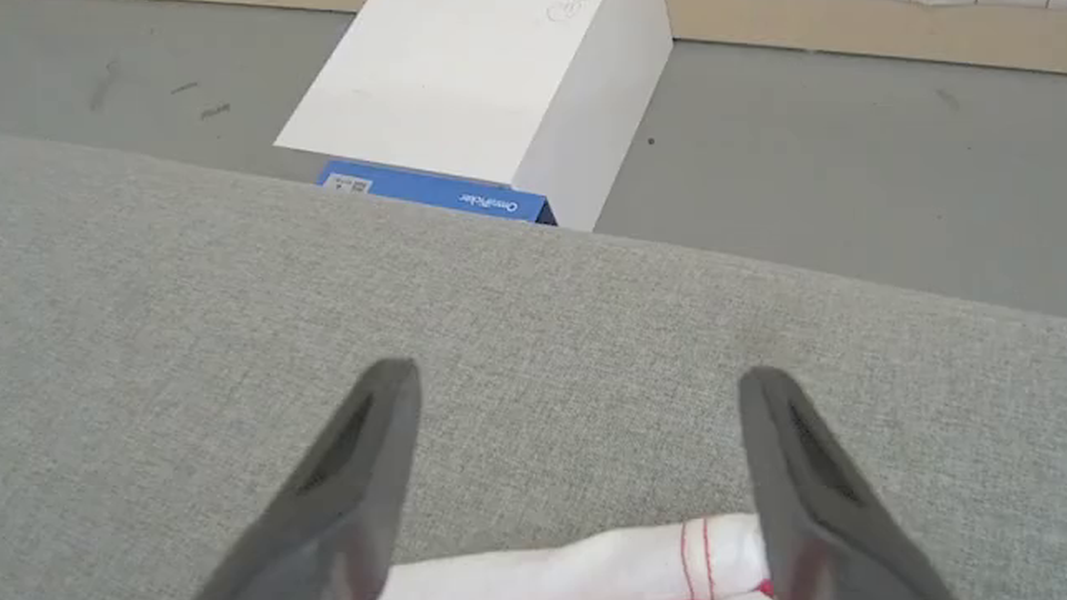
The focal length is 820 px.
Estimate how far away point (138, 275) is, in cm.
30.0
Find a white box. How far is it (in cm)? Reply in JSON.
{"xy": [482, 48], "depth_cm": 63.7}
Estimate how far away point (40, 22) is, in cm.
114.1
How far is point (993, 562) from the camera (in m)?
0.18
